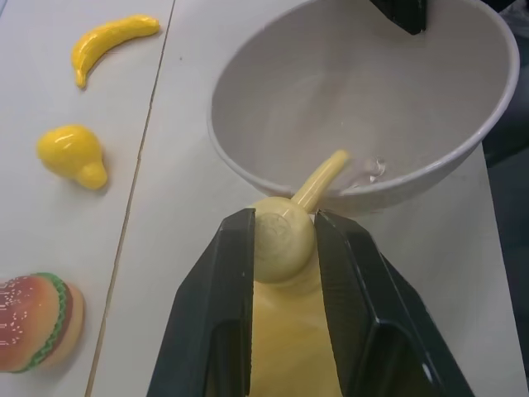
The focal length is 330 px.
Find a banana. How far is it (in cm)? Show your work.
Pixel: (111, 36)
Edges: (73, 69), (145, 15)
Span in pixels = √((145 - 73)² + (69 - 15)²) = 90 px
Actual span ≈ 11.5 cm
Depth = focal length × actual span / span in pixels = 330 × 11.5 / 90 = 42.2 cm
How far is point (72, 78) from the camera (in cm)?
43.0
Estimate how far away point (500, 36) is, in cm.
12.8
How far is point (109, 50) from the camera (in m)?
0.435
